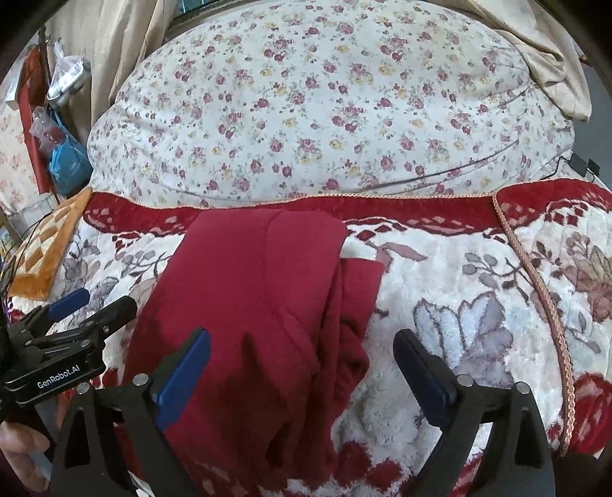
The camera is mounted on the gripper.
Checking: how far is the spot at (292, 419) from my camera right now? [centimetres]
approximately 12.2 centimetres

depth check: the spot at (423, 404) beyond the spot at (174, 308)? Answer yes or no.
no

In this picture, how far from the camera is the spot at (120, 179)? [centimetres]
approximately 53.4 centimetres

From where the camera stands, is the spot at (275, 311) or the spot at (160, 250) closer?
the spot at (275, 311)

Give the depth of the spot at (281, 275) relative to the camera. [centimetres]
approximately 17.4 centimetres

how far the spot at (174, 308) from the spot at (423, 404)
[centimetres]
approximately 18.4 centimetres

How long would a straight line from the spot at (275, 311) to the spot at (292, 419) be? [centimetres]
approximately 7.2 centimetres

